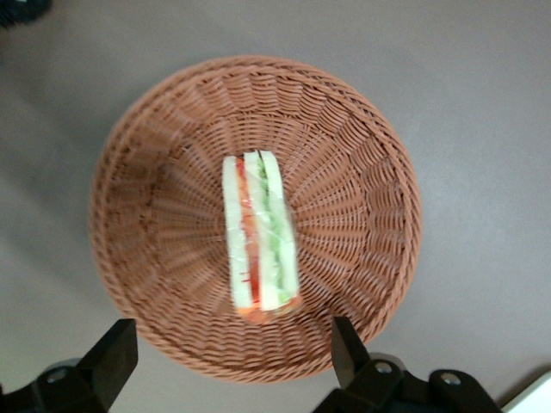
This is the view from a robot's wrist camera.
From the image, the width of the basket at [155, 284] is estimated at 11 inches.
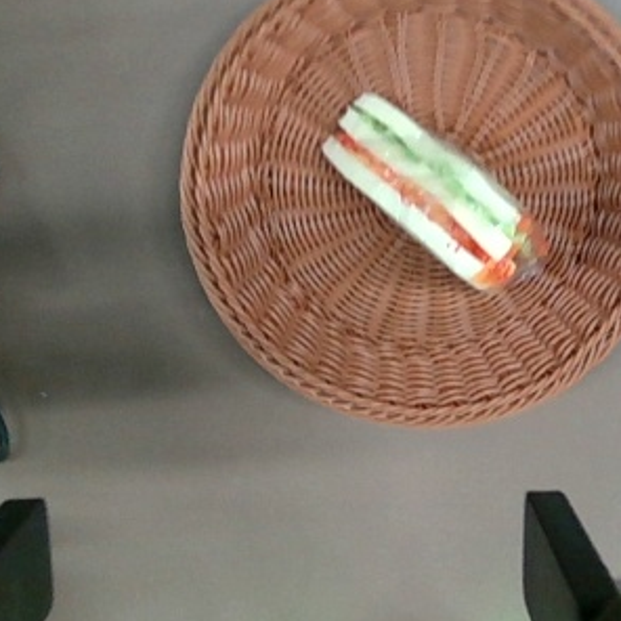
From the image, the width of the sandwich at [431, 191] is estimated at 2 inches.
